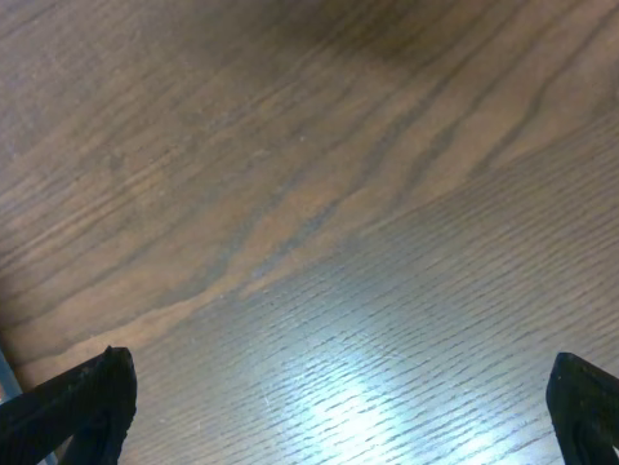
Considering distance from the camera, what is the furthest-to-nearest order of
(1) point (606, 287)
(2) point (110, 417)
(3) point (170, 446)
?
1. (3) point (170, 446)
2. (1) point (606, 287)
3. (2) point (110, 417)

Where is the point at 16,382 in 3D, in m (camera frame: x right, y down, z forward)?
(-0.179, 0.092, 0.268)

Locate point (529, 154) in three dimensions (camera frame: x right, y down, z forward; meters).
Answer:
(0.111, -0.040, 0.203)

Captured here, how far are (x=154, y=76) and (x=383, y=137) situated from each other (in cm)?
13.0

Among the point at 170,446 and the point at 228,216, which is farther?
the point at 170,446

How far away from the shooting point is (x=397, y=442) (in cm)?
23.6

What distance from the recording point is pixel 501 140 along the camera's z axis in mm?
205

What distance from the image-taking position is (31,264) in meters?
0.264

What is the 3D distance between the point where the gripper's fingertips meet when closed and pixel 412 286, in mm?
137

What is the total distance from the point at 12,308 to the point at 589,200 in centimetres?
33.8

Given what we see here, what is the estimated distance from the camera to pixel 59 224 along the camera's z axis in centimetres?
25.7

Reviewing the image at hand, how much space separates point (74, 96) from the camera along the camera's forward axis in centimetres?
24.5

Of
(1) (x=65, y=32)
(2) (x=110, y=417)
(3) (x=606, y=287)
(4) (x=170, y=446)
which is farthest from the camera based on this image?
(4) (x=170, y=446)

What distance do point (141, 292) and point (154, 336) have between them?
0.090ft

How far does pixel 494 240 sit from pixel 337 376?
4.51 inches

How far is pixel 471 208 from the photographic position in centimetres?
21.2

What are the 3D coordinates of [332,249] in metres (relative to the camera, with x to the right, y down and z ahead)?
(0.013, 0.009, 0.228)

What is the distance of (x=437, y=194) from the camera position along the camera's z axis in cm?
21.4

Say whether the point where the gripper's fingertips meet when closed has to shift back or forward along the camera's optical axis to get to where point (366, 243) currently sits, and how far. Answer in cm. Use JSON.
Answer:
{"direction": "forward", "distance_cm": 13.0}

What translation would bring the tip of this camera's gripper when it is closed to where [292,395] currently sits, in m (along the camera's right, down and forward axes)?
(-0.017, 0.060, 0.149)

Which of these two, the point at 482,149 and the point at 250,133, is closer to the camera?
the point at 482,149

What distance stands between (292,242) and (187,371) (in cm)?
10.2

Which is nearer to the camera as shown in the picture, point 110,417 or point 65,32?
point 110,417

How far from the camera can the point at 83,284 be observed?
0.852ft

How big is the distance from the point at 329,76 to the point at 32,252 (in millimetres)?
205

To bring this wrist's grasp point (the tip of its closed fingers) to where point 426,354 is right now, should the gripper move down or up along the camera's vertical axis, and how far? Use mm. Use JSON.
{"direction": "down", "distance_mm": 33}

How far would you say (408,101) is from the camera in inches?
8.31
